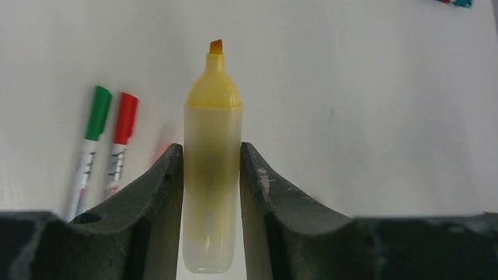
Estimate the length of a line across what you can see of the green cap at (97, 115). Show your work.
Real size: about 4.0 cm
Edges: (92, 140), (104, 88)
Size in pixels = sqrt((104 - 92)^2 + (140 - 88)^2) = 53 px
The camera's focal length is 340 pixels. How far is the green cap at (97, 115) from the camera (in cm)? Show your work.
Distance from the camera = focal length * real size / size in pixels = 340 * 4.0 / 53 = 25.7 cm
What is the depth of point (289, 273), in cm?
5.5
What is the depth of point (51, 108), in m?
0.253
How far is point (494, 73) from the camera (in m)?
0.515
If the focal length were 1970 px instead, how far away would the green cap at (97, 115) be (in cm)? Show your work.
Distance from the camera = focal length * real size / size in pixels = 1970 * 4.0 / 53 = 148.7 cm
